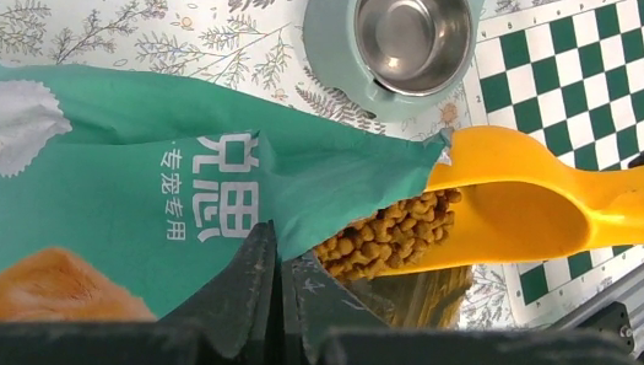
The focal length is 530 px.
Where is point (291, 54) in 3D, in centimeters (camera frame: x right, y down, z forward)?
(-2.8, -11.4, 46.9)

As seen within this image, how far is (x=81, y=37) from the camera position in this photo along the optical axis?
39.2 cm

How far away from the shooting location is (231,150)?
0.16m

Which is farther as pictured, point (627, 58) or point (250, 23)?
point (627, 58)

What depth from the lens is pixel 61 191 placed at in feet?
0.56

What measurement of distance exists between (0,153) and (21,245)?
0.111ft

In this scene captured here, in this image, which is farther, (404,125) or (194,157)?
(404,125)

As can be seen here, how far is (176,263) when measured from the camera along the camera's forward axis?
0.523 ft

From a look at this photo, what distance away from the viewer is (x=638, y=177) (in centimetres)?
19.2

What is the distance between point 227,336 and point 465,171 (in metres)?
0.13

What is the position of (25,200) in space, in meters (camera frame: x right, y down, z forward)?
(-0.102, 0.006, 0.174)

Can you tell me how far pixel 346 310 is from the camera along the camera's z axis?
0.09 m

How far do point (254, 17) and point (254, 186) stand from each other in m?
0.33

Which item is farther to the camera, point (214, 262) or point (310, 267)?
point (214, 262)

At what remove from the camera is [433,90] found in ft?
1.57

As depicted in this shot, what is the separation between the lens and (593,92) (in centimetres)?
63.6

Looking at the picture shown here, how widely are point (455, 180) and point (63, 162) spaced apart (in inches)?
5.24

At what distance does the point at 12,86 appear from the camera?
6.97 inches

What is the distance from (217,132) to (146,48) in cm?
27.8

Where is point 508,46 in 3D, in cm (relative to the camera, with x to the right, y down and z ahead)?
(19.9, -14.7, 57.5)

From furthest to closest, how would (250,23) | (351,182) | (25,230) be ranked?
(250,23) > (25,230) > (351,182)

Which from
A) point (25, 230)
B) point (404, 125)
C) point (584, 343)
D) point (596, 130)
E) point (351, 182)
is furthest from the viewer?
point (596, 130)

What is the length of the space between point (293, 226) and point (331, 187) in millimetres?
24
